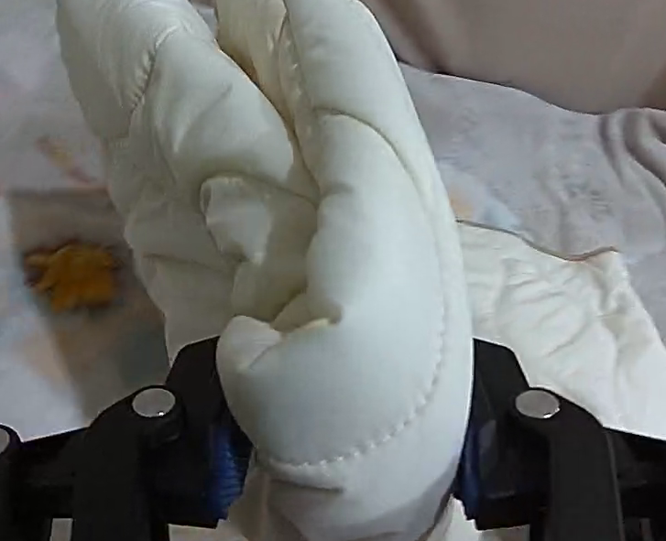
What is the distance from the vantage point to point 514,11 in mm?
560

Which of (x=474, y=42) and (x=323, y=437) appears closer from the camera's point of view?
(x=323, y=437)

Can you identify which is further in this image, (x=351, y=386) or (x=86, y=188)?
(x=86, y=188)

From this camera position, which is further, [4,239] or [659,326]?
[659,326]

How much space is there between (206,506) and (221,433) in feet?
0.041

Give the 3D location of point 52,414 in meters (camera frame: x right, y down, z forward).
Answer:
(-0.149, 0.084, 0.272)

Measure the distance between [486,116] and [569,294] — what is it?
0.300 m

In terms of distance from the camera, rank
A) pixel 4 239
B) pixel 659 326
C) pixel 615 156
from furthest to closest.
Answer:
pixel 615 156 > pixel 659 326 > pixel 4 239

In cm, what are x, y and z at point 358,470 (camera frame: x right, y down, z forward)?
(0.4, 3.2, 8.4)

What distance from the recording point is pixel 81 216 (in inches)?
14.29

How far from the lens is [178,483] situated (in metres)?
0.077

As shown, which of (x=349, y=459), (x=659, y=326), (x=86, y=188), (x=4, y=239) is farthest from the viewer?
(x=659, y=326)

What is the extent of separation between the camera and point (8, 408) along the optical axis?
262mm

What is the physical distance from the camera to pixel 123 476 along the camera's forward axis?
7.1cm

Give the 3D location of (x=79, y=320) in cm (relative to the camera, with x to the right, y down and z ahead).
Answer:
(-15.1, 3.6, 31.7)

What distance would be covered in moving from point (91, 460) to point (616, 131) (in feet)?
2.478

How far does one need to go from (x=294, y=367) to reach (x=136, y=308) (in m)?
0.285

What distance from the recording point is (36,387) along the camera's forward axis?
27.8 cm

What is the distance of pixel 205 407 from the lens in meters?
0.088

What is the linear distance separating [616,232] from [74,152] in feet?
1.817

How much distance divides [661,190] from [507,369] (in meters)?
0.669

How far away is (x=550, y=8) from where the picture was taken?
1.829 ft

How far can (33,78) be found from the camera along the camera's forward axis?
0.401m
